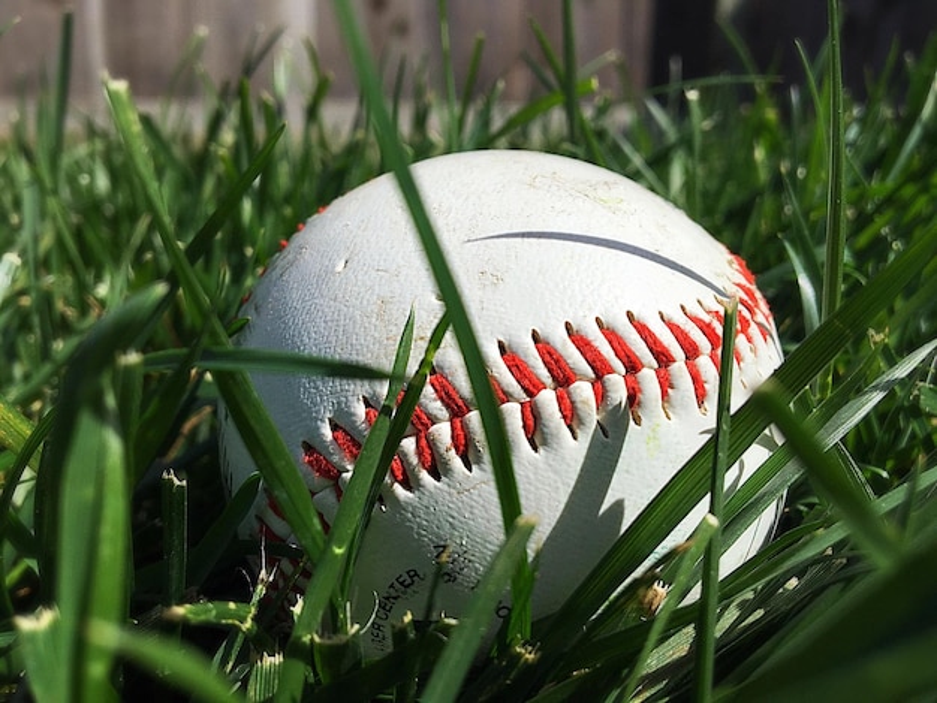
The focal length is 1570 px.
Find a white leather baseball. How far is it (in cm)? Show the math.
Location: (545, 349)
Opposite edges: (222, 447), (761, 295)
Apparent size = √((761 - 222)² + (447 - 295)²) = 560 px
True size ≈ 7.2 cm
Distance from the camera = focal length · true size / apparent size = 1570 · 7.2 / 560 = 20.2 cm
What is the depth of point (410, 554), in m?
0.197
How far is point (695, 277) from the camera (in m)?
0.213
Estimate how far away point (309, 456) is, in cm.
20.2
